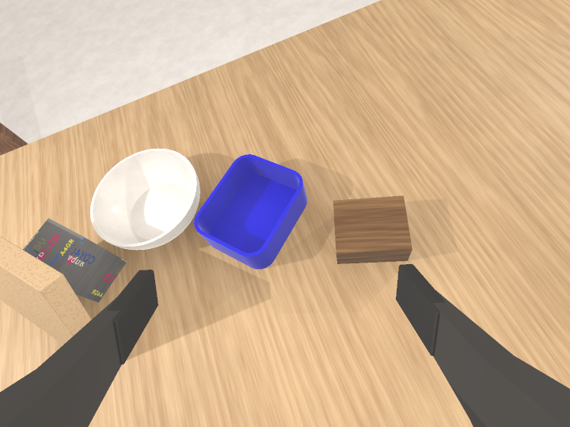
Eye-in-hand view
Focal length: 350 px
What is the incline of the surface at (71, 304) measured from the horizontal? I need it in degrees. 90
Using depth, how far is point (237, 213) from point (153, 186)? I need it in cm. 10.6
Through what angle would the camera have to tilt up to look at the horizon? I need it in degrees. 61
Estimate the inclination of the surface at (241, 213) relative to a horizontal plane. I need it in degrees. 0
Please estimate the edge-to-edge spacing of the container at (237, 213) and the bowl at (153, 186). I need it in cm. 0.7
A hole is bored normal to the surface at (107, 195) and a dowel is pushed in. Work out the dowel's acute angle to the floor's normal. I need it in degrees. 73
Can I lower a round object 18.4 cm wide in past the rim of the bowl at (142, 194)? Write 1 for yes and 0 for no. 0
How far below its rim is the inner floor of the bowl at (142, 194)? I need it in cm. 3.4
